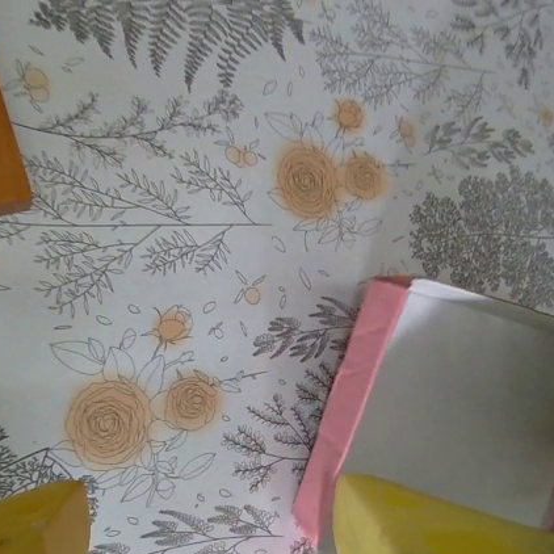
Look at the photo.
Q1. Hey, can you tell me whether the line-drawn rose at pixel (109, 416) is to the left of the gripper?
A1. Yep.

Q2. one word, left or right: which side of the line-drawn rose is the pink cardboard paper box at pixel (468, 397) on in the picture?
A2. Right.

